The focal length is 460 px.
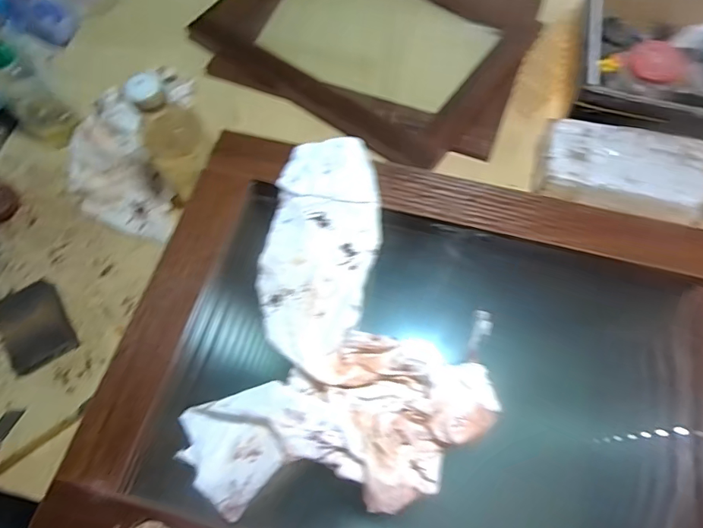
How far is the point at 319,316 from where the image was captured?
35.0 cm

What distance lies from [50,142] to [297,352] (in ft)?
1.882

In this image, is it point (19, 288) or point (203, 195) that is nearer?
point (203, 195)

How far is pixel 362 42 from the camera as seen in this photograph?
78.6cm

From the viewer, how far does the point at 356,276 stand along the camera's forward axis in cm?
35.4

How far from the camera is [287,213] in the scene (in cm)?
39.7

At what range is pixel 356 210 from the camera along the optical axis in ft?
1.261

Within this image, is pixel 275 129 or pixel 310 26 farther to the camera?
pixel 310 26

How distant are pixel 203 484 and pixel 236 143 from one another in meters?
0.280

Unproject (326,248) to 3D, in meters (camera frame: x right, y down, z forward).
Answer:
(-0.021, -0.013, 0.383)

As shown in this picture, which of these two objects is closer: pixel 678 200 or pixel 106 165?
pixel 678 200

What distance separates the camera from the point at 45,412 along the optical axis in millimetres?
559

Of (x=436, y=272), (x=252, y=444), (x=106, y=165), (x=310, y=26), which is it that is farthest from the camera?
(x=310, y=26)

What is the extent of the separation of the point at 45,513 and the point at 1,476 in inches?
12.11

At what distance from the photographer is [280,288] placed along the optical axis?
35.9 centimetres

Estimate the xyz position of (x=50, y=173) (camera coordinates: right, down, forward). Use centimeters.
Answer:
(-44.4, -13.3, 69.0)

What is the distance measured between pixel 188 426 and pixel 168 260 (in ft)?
0.434

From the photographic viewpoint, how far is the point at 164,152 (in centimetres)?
53.2

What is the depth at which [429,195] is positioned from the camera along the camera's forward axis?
15.65 inches

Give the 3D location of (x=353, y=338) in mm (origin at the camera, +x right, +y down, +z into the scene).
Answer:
(1, 52, 323)

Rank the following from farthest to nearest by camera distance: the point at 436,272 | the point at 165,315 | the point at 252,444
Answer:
the point at 436,272
the point at 165,315
the point at 252,444

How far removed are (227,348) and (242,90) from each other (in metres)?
0.447

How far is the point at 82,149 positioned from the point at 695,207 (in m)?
0.803
